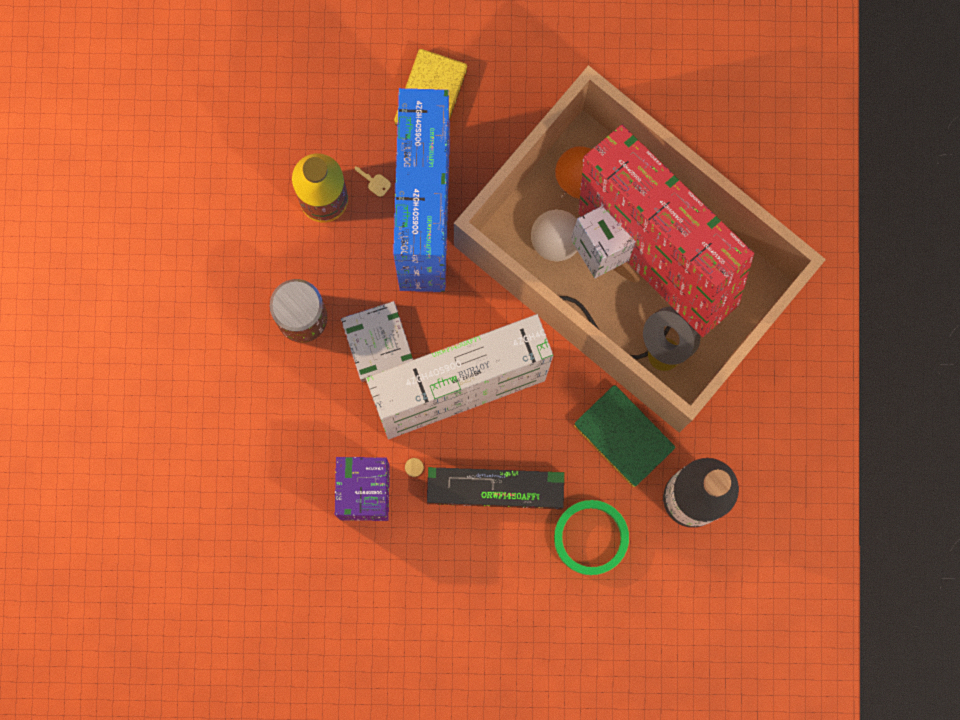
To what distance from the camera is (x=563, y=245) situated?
297.4cm

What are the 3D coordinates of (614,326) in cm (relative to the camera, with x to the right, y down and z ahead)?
(17.5, -4.4, 302.3)

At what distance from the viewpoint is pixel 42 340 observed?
118.77 inches

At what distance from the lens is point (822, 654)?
117.22 inches

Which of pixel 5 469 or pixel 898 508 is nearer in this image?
pixel 5 469

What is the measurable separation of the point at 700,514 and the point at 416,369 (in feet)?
1.271

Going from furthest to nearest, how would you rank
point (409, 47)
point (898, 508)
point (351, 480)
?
point (898, 508)
point (409, 47)
point (351, 480)

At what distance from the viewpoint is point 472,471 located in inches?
116.62

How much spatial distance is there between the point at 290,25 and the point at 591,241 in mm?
532

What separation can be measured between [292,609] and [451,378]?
1.429 ft

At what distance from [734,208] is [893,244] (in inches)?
34.96

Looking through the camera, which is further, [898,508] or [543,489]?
[898,508]

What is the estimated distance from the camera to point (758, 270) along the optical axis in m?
3.033

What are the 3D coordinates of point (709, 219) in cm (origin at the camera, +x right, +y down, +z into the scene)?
(27.3, -16.7, 276.9)

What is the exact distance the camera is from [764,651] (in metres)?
2.977

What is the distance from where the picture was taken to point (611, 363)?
291.9 cm

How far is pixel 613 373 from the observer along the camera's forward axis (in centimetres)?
298.1
